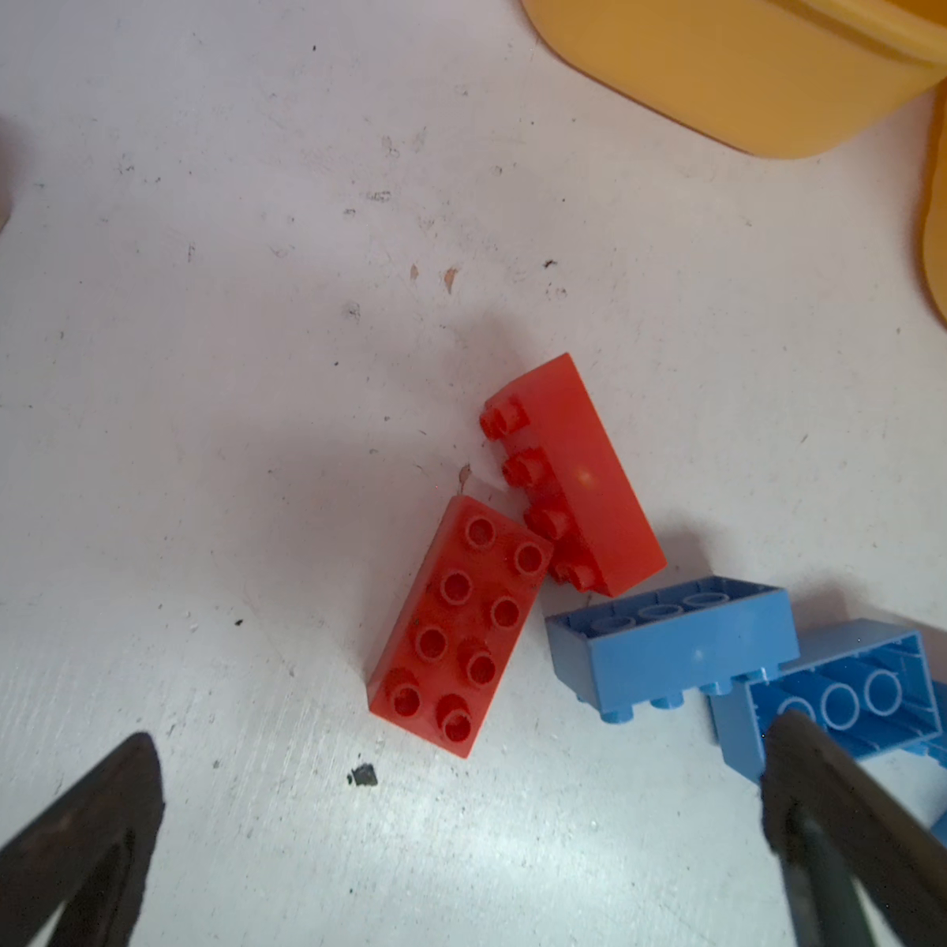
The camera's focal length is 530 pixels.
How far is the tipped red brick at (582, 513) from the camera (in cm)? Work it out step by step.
Real size ~ 6.4 cm
Edge pixels: (518, 377), (620, 594)
Apparent size = sqrt((620 - 518)**2 + (594 - 377)**2) = 240 px
Depth = focal length * real size / apparent size = 530 * 6.4 / 240 = 14.1 cm
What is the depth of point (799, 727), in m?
0.08
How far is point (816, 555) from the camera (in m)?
0.19
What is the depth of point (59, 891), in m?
0.07
